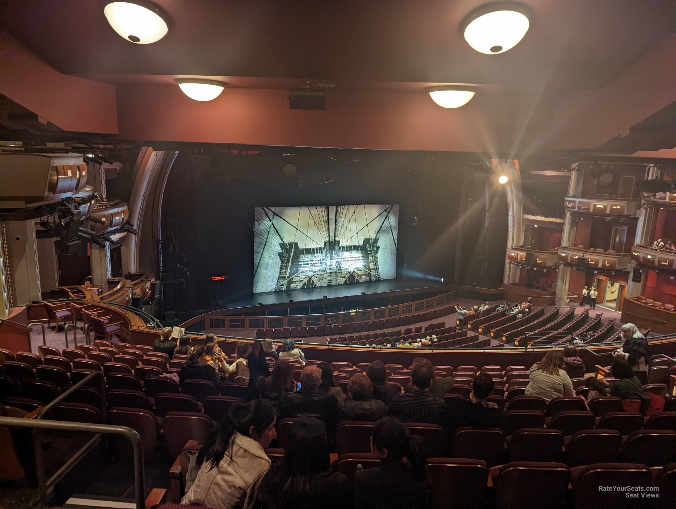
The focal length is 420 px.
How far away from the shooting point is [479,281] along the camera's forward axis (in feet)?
69.7

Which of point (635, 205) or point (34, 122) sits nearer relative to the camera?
point (34, 122)

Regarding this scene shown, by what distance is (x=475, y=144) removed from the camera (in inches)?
183

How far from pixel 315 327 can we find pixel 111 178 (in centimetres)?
934

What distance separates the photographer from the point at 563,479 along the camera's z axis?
230cm

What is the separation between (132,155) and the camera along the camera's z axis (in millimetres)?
10906

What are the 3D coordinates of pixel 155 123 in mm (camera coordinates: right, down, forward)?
(-1940, -1395, 4469)

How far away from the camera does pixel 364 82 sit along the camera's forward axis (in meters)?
3.92

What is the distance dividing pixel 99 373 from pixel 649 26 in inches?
183

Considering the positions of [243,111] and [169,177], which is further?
[169,177]

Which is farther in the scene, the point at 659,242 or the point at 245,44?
the point at 659,242

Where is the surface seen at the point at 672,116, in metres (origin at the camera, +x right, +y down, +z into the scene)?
(3.22, -1.33, 4.04)

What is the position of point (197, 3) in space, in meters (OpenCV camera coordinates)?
(-0.91, -1.63, 2.72)

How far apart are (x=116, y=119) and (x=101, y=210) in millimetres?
8917

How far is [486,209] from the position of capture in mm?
21016

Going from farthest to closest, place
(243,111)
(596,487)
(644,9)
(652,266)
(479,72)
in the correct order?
(652,266) > (243,111) > (479,72) > (644,9) > (596,487)

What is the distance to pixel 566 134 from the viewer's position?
14.9 ft

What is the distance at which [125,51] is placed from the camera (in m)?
3.33

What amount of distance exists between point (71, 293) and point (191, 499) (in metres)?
14.1

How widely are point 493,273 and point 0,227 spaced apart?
64.4ft

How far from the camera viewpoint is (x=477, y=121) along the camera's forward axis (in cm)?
457

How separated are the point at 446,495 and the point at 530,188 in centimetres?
2156

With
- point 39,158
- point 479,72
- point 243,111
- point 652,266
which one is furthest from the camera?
point 652,266
